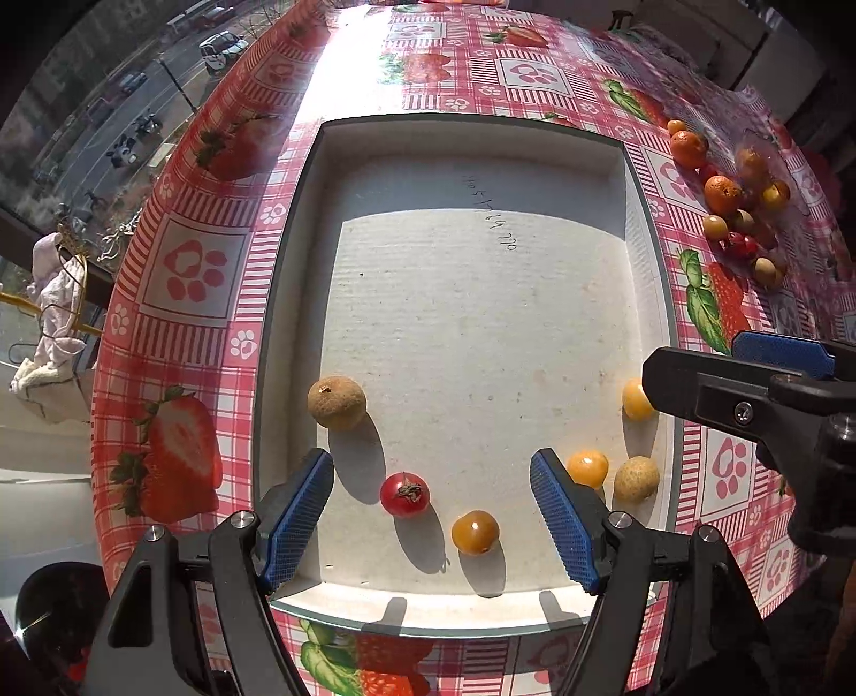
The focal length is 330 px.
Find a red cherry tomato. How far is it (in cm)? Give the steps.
Pixel: (405, 496)
Endpoints: (379, 494), (429, 494)
Size in the image = 429 - 379 = 50 px
True size ≈ 2.2 cm
Distance from the camera = focal length · true size / size in the image = 330 · 2.2 / 50 = 14.5 cm
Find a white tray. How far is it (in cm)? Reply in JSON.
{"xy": [486, 346], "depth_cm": 16.7}
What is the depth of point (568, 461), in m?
0.152
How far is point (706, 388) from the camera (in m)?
0.054
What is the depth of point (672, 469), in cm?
12.7
